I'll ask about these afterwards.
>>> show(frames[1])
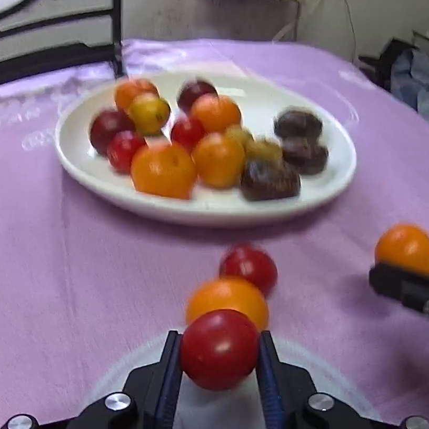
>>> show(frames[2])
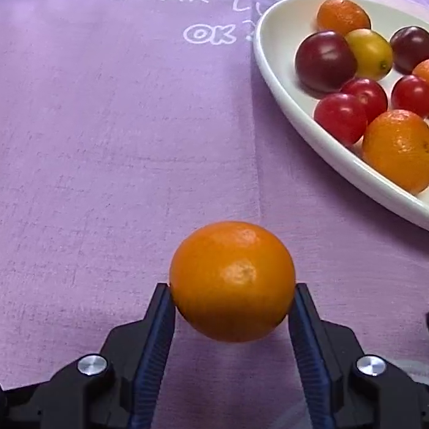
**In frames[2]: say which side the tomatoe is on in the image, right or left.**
Right

